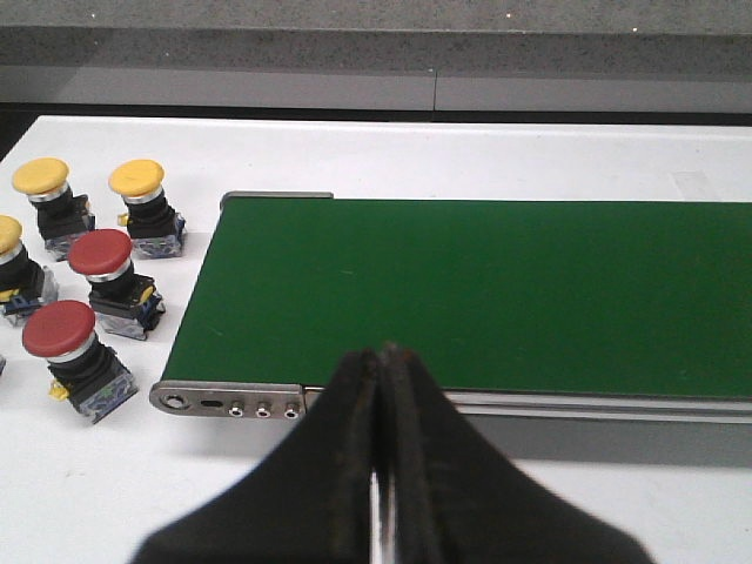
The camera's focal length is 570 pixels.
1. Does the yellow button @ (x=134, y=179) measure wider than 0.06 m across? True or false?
false
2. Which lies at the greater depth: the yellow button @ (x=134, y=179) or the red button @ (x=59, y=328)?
the yellow button
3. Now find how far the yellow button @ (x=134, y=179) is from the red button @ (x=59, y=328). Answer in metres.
0.131 m
